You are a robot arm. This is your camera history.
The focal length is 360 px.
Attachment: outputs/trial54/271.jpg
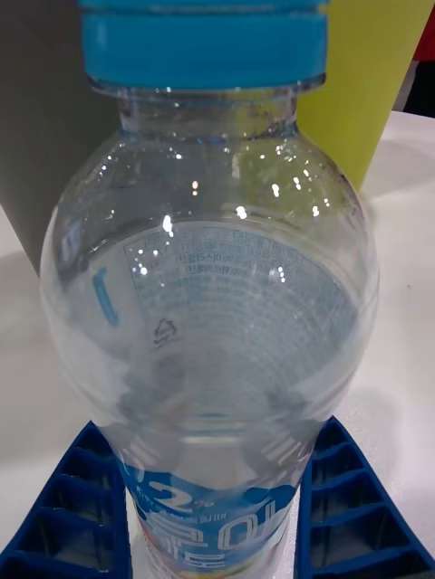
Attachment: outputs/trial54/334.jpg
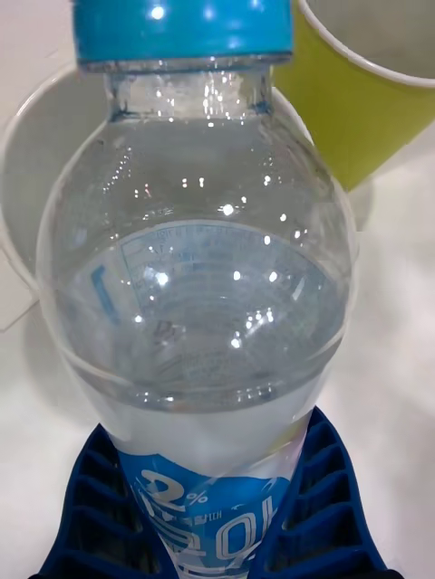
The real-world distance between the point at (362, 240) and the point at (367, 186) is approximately 8.1 cm.
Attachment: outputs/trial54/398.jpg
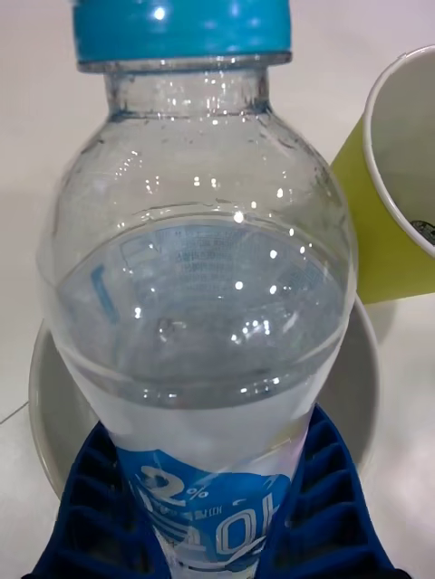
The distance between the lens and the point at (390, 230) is 27.7 cm.
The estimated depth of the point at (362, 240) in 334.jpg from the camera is 47.5 cm.
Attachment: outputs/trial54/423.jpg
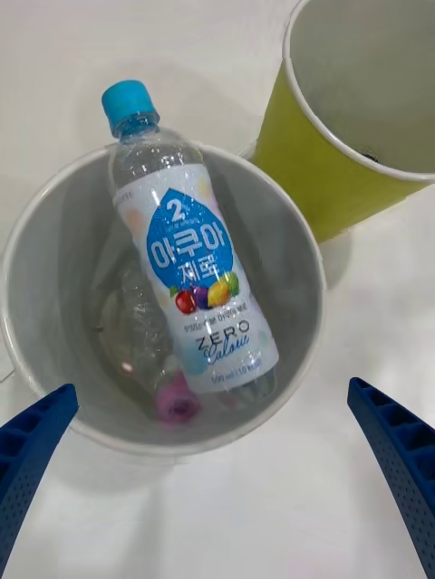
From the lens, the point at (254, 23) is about 58.1 cm away.
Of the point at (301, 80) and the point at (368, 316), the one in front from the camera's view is the point at (301, 80).
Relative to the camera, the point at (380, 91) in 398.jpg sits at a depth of 28.0 cm.
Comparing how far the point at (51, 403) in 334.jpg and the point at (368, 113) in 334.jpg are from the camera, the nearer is the point at (368, 113) in 334.jpg.
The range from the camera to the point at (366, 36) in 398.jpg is 59.6 cm.
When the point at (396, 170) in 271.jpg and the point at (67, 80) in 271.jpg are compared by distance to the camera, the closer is the point at (67, 80) in 271.jpg.
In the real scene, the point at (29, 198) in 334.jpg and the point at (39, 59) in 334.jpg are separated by 37.0 cm, point to point.
